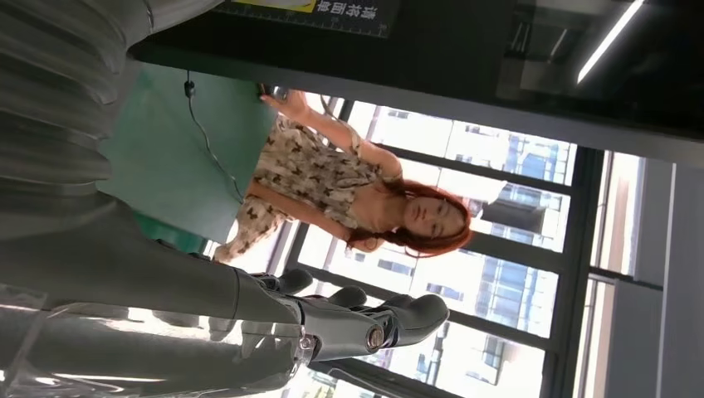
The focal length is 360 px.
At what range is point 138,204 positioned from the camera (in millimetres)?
489
